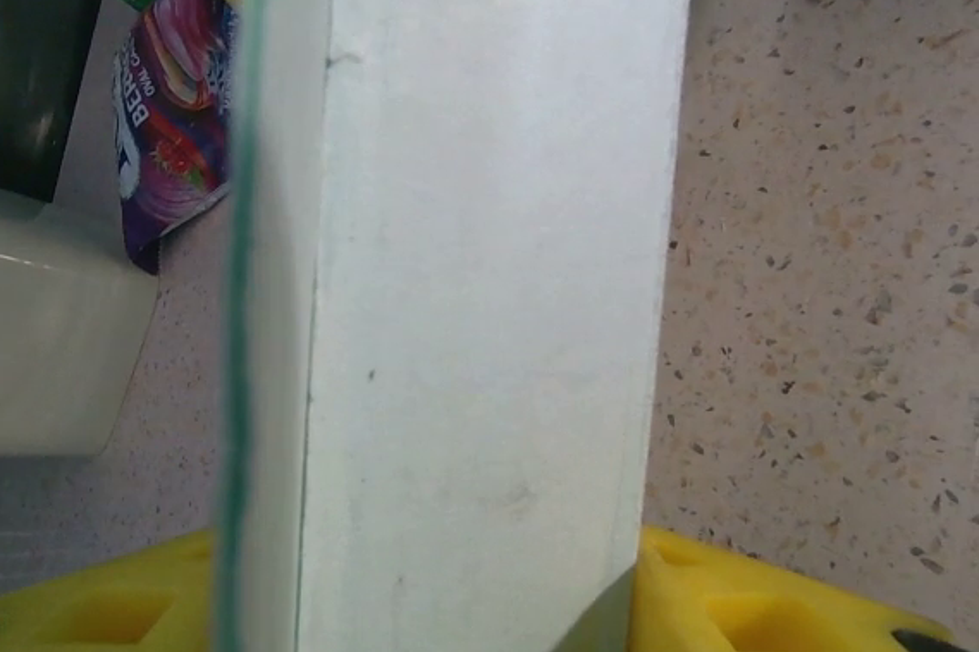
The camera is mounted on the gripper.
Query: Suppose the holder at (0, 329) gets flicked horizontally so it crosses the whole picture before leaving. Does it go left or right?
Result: right
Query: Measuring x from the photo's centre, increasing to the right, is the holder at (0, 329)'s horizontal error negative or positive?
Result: negative
